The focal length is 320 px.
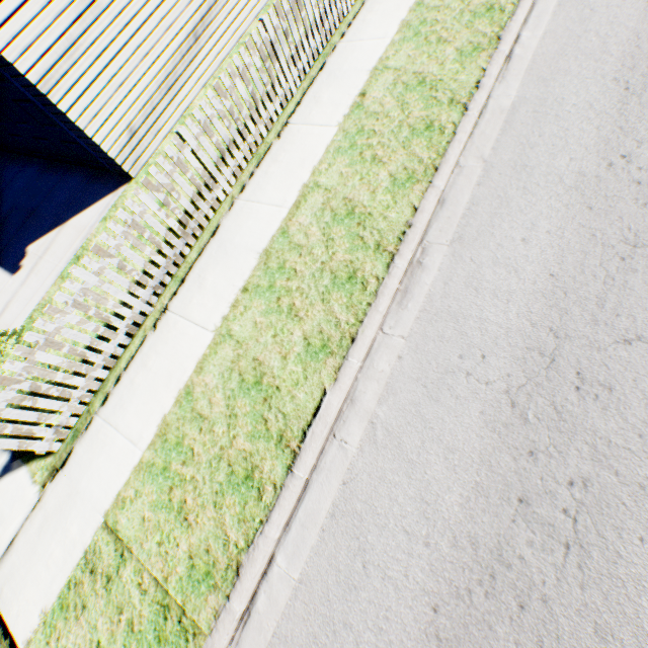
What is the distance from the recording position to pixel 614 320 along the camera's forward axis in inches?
124

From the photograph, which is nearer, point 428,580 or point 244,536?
point 428,580

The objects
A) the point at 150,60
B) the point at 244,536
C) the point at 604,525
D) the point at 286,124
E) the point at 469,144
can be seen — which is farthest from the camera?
the point at 150,60

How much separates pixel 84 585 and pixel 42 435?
2.00m

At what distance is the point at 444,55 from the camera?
5.32m

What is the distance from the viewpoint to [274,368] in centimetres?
405

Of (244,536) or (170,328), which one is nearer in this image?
(244,536)

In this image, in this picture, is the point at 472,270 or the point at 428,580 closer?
the point at 428,580

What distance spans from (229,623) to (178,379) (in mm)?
2746

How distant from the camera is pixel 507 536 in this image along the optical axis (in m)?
2.79

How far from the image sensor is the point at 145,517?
3.82 m

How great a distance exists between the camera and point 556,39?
190 inches

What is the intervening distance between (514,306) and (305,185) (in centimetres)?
352

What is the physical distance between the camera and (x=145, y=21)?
21.1 feet

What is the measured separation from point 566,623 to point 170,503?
388 cm

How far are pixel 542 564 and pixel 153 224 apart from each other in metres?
5.96

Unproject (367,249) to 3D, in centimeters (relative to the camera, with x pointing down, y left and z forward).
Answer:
(-99, -57, 430)

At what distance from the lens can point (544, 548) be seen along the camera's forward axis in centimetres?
268

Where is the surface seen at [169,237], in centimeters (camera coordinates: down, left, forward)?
(-137, 244, 513)

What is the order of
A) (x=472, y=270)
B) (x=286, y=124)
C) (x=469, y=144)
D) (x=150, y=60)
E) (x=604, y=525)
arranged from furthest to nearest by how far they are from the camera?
(x=150, y=60)
(x=286, y=124)
(x=469, y=144)
(x=472, y=270)
(x=604, y=525)

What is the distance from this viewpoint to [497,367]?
131 inches

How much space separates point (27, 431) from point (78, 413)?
0.68 metres

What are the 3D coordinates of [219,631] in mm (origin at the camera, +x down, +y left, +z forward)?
(2955, 1008, 3115)
